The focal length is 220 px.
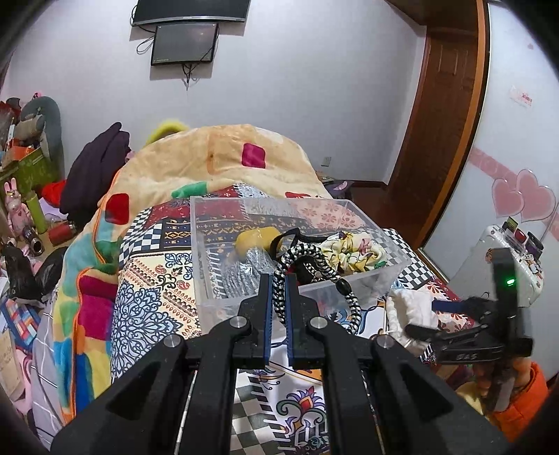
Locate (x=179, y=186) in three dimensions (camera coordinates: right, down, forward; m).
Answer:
(-0.281, -0.110, 0.546)

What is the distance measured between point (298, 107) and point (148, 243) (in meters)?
1.521

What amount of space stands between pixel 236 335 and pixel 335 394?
4.3 cm

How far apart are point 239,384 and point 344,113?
6.211 ft

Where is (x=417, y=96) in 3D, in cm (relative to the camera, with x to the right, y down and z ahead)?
(138.9, -130.4, 154.8)

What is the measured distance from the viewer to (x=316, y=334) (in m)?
0.072

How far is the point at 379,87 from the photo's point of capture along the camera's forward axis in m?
1.497

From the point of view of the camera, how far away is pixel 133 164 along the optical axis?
0.574 m

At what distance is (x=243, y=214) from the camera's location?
11.78 inches

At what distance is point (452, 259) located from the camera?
1.011 m

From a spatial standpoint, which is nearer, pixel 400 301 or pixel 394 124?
pixel 400 301

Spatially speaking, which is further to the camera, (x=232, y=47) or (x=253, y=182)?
(x=232, y=47)

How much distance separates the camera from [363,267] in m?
0.213

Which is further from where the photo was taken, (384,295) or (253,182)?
(253,182)

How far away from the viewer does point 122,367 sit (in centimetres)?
12.8

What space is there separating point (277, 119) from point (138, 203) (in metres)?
1.262

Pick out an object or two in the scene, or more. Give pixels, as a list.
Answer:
- orange sleeve (521, 406)

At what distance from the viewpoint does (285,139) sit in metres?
0.818
